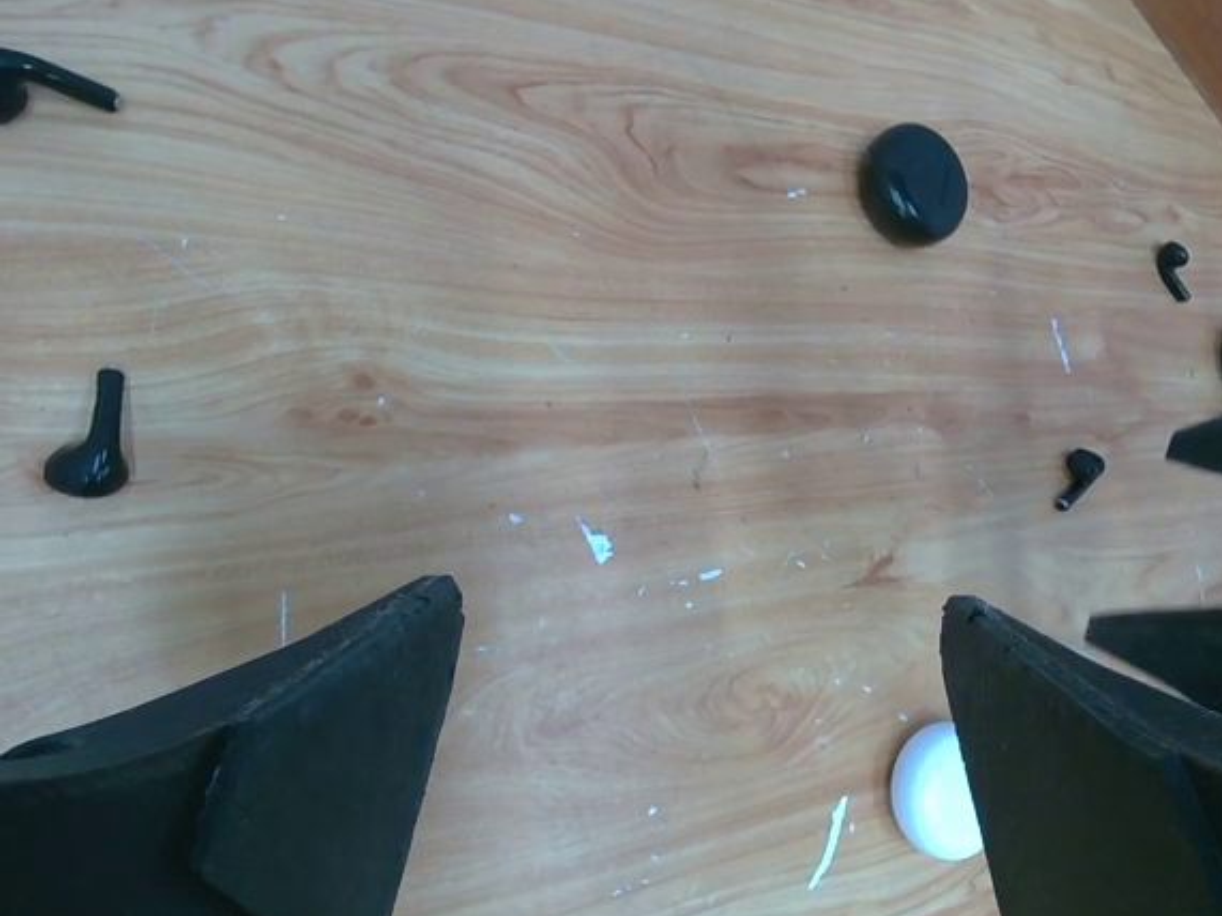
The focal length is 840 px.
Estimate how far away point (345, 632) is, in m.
0.114
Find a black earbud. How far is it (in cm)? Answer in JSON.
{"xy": [82, 469], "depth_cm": 19.5}
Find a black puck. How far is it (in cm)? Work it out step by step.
Position in the image: (914, 187)
Endpoints: (913, 125), (913, 245)
Span in the image = 245 − 125 = 120 px
True span ≈ 4.8 cm
Distance = focal length × true span / span in the image = 840 × 4.8 / 120 = 33.6 cm
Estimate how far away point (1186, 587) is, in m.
0.421
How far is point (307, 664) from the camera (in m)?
0.102
